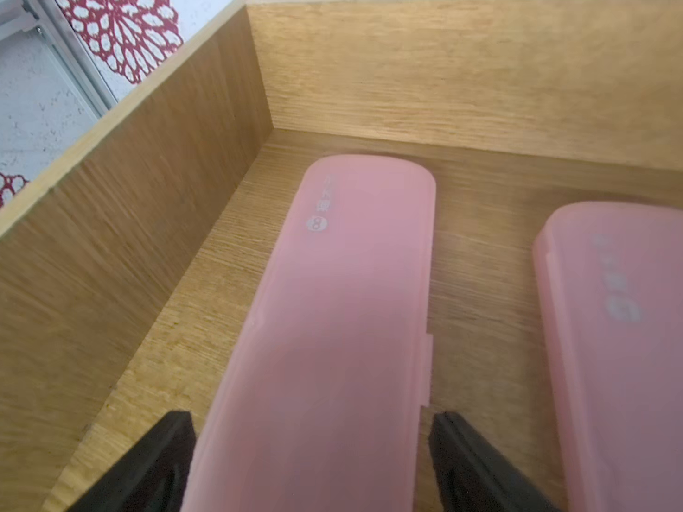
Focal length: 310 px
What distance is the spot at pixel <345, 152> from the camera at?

21.3 centimeters

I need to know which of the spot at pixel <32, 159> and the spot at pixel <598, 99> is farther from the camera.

the spot at pixel <32, 159>

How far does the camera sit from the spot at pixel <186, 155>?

14.9 centimeters

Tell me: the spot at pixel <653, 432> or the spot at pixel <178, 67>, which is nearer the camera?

the spot at pixel <653, 432>

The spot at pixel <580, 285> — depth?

13.2 centimeters

